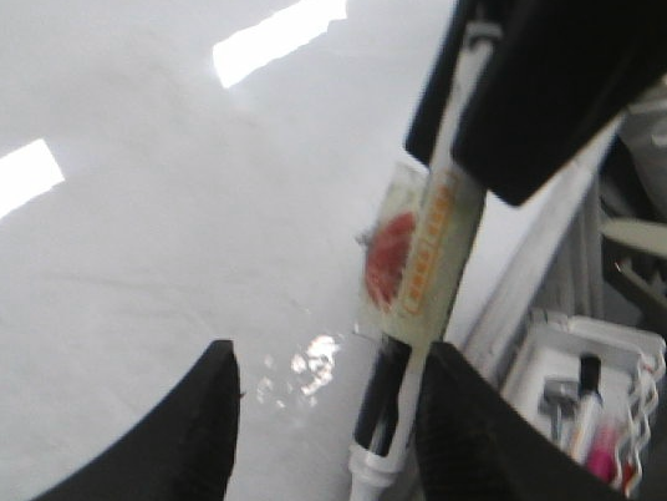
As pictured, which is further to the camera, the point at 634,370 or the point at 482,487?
the point at 634,370

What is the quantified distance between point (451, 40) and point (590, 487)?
11.2cm

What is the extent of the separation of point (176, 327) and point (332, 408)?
6.8cm

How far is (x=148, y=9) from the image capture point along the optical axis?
302 mm

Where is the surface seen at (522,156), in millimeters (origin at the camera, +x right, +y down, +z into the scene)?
(43, -21, 138)

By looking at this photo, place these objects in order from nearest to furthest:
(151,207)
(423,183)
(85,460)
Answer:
1. (423,183)
2. (85,460)
3. (151,207)

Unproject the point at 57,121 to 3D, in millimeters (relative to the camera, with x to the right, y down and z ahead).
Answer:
(-111, -52, 245)

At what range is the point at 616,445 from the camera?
43.0cm

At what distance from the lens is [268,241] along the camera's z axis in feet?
0.879

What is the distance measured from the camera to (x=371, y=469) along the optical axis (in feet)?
0.512

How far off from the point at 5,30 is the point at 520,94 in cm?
22.3

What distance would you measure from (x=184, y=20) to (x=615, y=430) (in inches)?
15.24

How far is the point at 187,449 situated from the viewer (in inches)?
3.08

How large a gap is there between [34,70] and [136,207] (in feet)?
0.241

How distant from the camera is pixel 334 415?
0.795ft

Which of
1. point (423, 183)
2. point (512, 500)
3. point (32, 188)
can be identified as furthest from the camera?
point (32, 188)

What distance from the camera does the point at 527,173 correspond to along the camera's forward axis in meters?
0.139

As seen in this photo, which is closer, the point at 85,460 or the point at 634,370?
the point at 85,460

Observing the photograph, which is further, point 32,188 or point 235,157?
point 235,157

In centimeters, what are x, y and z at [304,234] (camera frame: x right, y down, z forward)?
(-1.3, -0.7, 28.0)

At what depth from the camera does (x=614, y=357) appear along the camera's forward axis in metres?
0.489

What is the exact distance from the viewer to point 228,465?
107 mm

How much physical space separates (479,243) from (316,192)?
102mm
